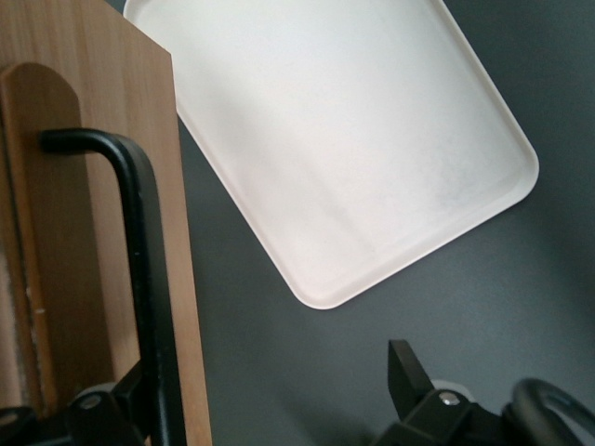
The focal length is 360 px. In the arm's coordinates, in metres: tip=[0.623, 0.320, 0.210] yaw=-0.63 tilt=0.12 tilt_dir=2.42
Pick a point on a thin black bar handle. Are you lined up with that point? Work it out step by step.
Thin black bar handle: at (131, 164)
Going straight down, the gripper lands at: (319, 249)
Offset right in the picture ~ -0.037 m
Offset up in the picture ~ 0.077 m
Picture right, in the arm's axes = (cos(yaw), sin(yaw)) = (cos(-0.63), sin(-0.63)) = (0.808, -0.589)
Picture up, in the arm's axes = (-sin(yaw), cos(yaw)) = (0.589, 0.808)
Move = offset right * picture right + offset up * picture up = -0.037 * (0.808, -0.589) + 0.077 * (0.589, 0.808) = (0.015, 0.084) m
Target = tip + move = (0.623, 0.320) + (0.015, 0.084) = (0.638, 0.404) m
Length of the move = sqrt(0.015**2 + 0.084**2) = 0.085 m
Lined up (within 0.02 m)? 0.085 >= 0.02, so no
